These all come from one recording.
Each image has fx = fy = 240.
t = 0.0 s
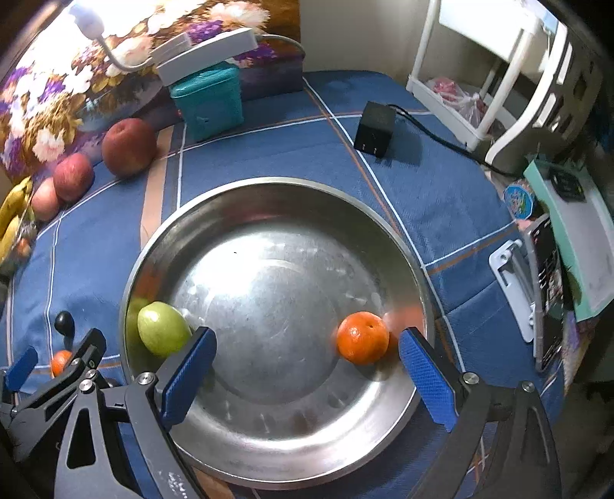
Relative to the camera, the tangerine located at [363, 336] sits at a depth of 5.5 inches.
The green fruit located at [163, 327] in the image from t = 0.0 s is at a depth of 5.2 inches.
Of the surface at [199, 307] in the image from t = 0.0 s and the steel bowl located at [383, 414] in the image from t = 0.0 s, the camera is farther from the surface at [199, 307] in the image from t = 0.0 s.
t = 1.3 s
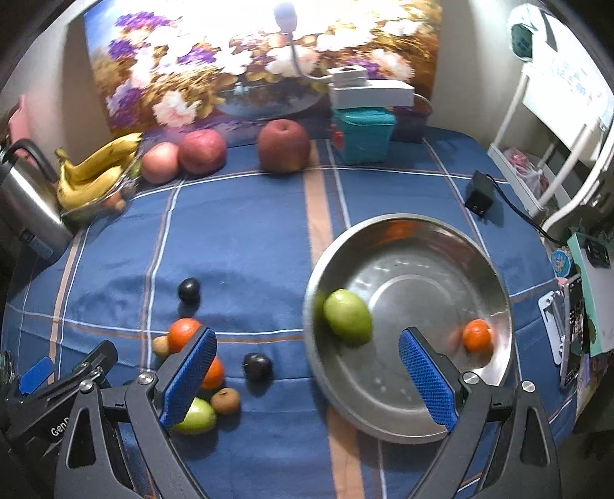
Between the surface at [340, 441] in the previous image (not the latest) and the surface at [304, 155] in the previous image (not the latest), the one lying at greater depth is the surface at [304, 155] in the previous image (not the latest).
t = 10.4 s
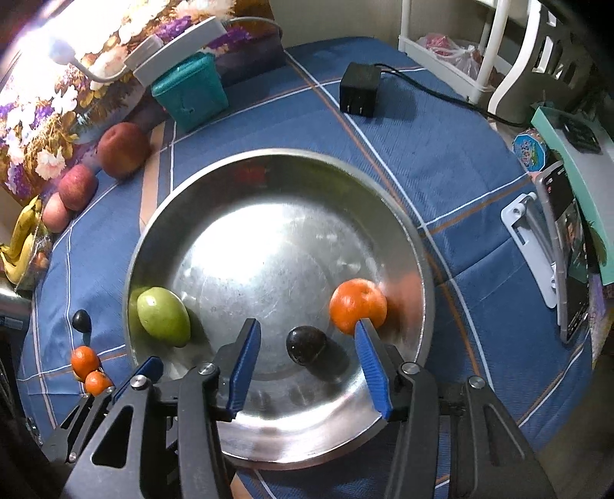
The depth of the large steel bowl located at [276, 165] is 6.7 inches.
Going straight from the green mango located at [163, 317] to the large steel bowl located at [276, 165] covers 5.5 inches.
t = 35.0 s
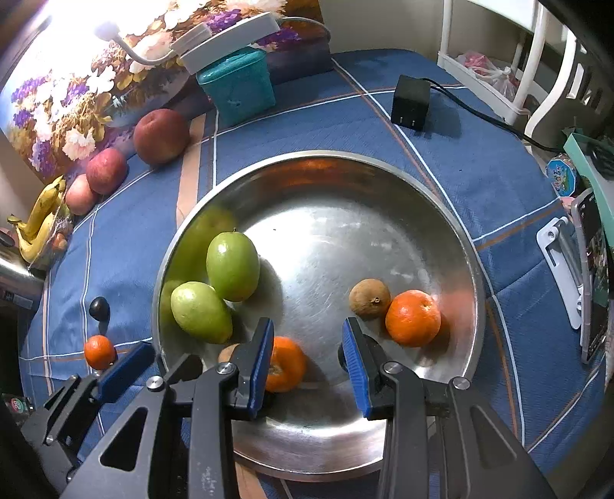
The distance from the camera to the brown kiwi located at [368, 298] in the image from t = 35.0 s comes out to 5.3 inches.
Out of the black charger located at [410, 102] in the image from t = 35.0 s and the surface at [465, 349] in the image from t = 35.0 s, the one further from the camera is the black charger located at [410, 102] in the image from t = 35.0 s.
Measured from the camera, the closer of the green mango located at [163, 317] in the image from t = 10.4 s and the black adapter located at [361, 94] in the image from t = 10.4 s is the green mango.
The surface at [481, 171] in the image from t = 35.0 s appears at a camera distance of 6.8 inches.
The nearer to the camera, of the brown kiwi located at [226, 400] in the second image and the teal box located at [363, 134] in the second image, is the brown kiwi.
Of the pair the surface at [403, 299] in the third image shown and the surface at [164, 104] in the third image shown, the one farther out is the surface at [164, 104] in the third image shown.
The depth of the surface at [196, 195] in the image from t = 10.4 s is 6.9 inches.
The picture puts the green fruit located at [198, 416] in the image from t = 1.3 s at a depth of 5.8 inches.
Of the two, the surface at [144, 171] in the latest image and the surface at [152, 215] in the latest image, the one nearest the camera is the surface at [152, 215] in the latest image.
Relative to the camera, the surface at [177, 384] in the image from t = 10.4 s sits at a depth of 2.6 inches.
